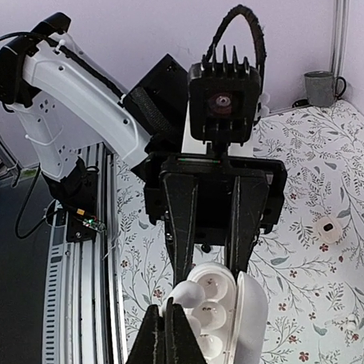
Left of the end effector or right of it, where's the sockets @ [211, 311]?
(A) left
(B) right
B
